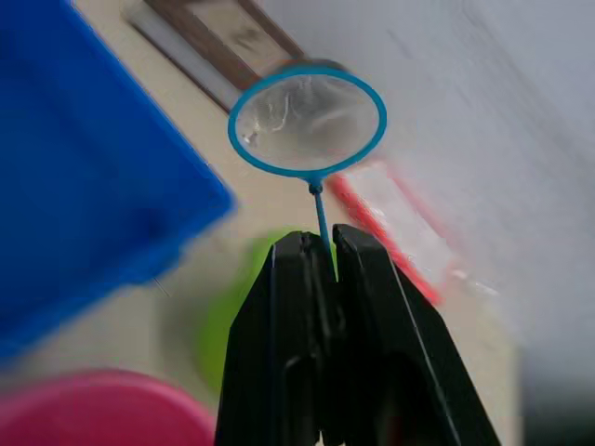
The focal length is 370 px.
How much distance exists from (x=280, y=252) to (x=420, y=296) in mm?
28

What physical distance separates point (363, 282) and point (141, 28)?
465 mm

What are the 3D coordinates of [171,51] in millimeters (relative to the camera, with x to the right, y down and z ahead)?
(-151, -203, 432)

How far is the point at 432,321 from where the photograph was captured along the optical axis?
6.3cm

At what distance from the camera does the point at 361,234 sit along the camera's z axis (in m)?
0.083

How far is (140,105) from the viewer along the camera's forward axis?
24.9 cm

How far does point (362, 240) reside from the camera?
7.9cm

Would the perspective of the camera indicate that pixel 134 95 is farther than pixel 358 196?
No

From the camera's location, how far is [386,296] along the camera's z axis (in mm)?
64

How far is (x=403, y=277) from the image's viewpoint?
0.228ft

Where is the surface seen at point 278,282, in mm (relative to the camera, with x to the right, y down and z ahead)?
(-4, 11, 67)

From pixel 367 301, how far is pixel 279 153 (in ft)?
0.403

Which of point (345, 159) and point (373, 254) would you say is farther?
point (345, 159)

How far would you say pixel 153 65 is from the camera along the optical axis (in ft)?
1.334

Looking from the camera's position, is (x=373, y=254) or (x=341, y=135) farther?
(x=341, y=135)

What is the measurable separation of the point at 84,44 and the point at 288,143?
0.185 meters

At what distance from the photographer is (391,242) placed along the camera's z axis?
1.712 ft

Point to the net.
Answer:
(307, 122)
